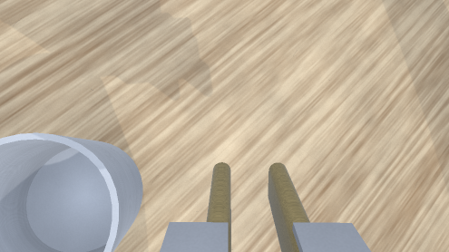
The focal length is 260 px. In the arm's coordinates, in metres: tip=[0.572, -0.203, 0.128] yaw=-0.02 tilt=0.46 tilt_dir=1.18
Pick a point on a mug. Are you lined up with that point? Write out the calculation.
Mug: pixel (38, 200)
Going straight down, the gripper lands at: (222, 170)
Offset right in the image ≈ -0.131 m
Offset up in the image ≈ -0.020 m
Image right, in the arm's axes = (cos(yaw), sin(yaw)) = (cos(-0.02), sin(-0.02)) = (1.000, -0.020)
Image up, in the arm's axes = (-sin(yaw), cos(yaw)) = (0.020, 1.000)
Move = offset right * image right + offset up * image up = -0.131 * (1.000, -0.020) + (-0.020) * (0.020, 1.000) = (-0.131, -0.017) m
New position = tip + move = (0.572, -0.203) + (-0.131, -0.017) = (0.441, -0.220) m
Distance to move = sqrt((-0.131)^2 + (-0.017)^2) = 0.132 m
Lined up (within 0.02 m)? 0.132 >= 0.02, so no
